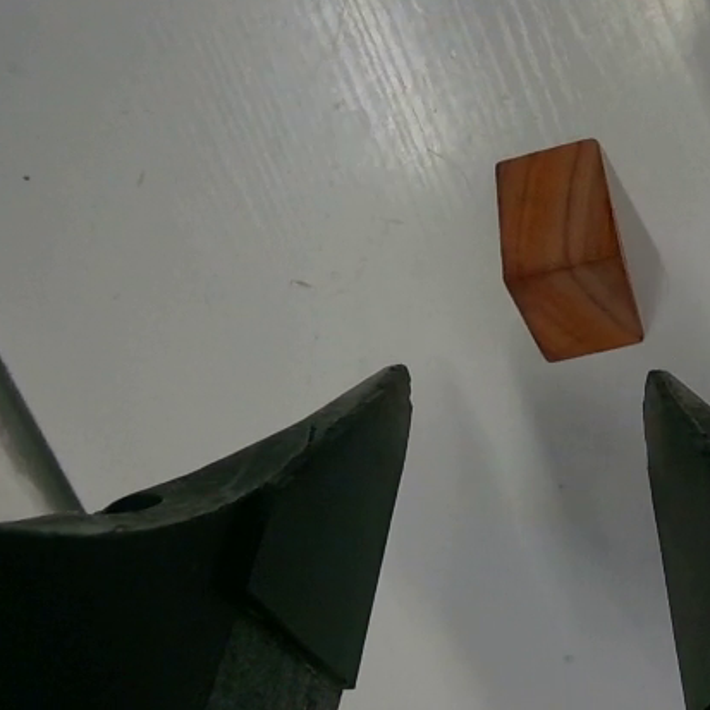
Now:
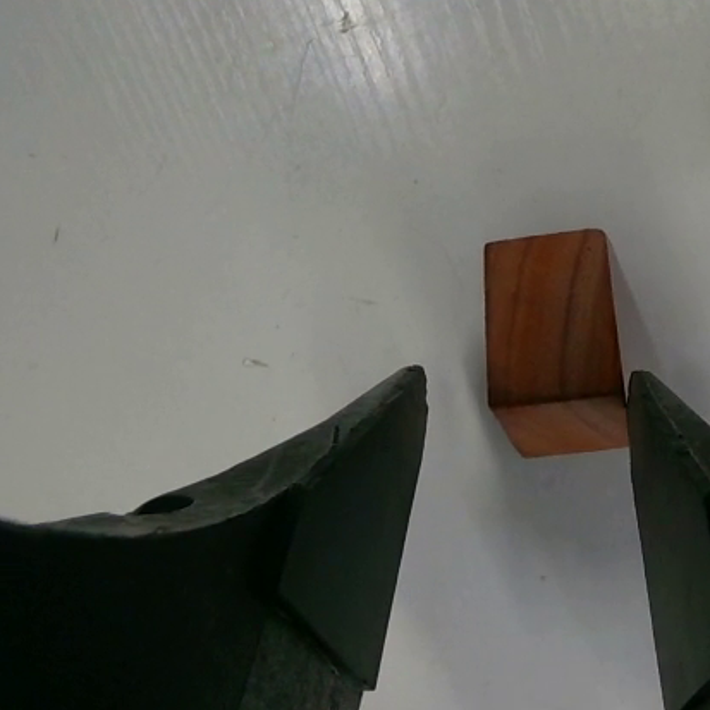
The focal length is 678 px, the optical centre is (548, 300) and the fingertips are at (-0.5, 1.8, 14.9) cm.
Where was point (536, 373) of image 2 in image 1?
[543, 249]
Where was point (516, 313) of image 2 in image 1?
[524, 210]
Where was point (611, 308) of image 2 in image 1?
[606, 195]
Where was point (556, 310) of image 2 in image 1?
[558, 202]
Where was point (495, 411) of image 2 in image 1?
[512, 290]
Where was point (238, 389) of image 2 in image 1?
[285, 311]
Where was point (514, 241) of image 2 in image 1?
[521, 158]
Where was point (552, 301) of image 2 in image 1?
[555, 196]
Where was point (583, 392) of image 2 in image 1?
[585, 260]
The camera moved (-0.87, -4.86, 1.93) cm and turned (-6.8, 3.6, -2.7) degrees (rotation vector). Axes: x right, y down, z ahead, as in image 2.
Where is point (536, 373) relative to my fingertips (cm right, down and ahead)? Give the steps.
In image 1: (543, 249)
Lens distortion: small
Corrected for the turn = (543, 249) rotated by (6.8, -3.6, 2.7) degrees = (504, 166)
Disparity in y = 166 - 373 = -207 px
Pixels from centre = 166 - 300 = -134 px
Depth = (focal length * move down - pixels from centre * move ahead) / disparity = (678 * (-4.86) - (-134) * 1.93) / (-207) = (-3295.08 - (-258.62)) / (-207) = -3036.46 / (-207) = 14.7 cm
Right of the camera = (x - centre x) * depth / focal length = (536 - 548) * 14.7 / 678 = -0.3 cm
Down from the camera = (y - centre y) * depth / focal length = (373 - 300) * 14.7 / 678 = 1.6 cm
From the fingertips = (right, down, depth) - fingertips = (-0.3, 1.6, 14.7) - (-0.5, 1.8, 14.9) = (0.2, -0.2, -0.2) cm
Would closing now pinch that exact spot? yes
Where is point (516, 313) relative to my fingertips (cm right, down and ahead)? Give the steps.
In image 1: (524, 210)
Lens distortion: small
Corrected for the turn = (524, 210) rotated by (6.8, -3.6, 2.7) degrees = (486, 124)
Disparity in y = 124 - 313 = -189 px
Pixels from centre = 124 - 300 = -176 px
Depth = (focal length * move down - pixels from centre * move ahead) / disparity = (678 * (-4.86) - (-176) * 1.93) / (-189) = (-3295.08 - (-339.68)) / (-189) = -2955.4 / (-189) = 15.6 cm
Right of the camera = (x - centre x) * depth / focal length = (516 - 548) * 15.6 / 678 = -0.7 cm
Down from the camera = (y - centre y) * depth / focal length = (313 - 300) * 15.6 / 678 = 0.3 cm
From the fingertips = (right, down, depth) - fingertips = (-0.7, 0.3, 15.6) - (-0.5, 1.8, 14.9) = (-0.2, -1.5, 0.7) cm
Would closing now pinch that exact spot? no
